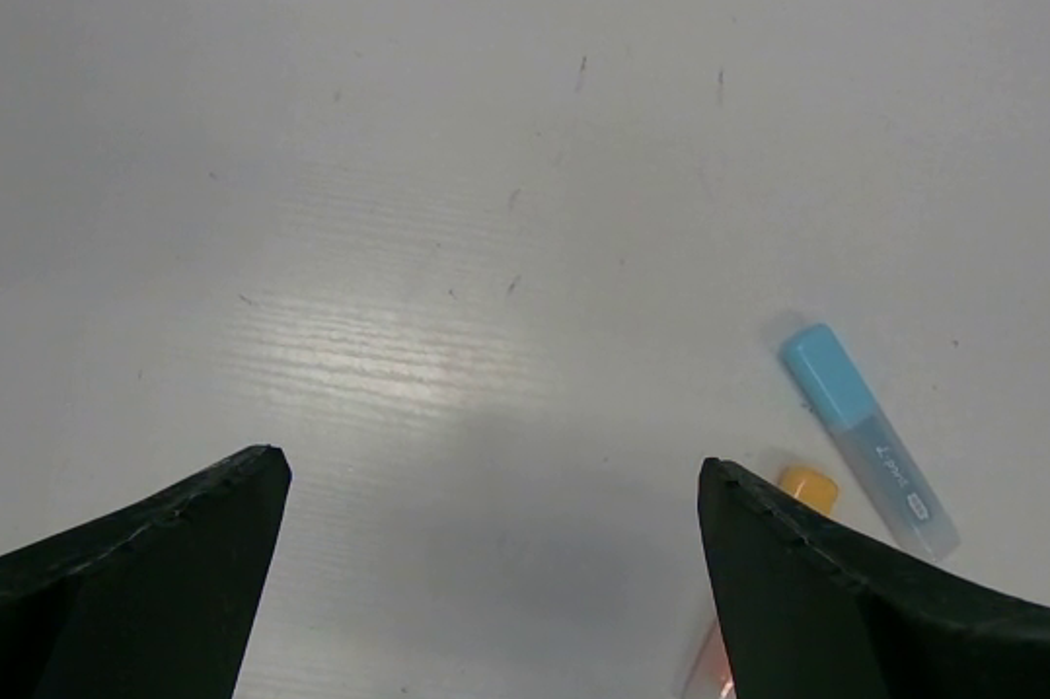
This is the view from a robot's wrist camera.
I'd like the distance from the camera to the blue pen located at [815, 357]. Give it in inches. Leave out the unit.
13.0
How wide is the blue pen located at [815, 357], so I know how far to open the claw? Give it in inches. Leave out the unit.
1.0
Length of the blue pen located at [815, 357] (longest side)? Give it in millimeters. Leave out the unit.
121
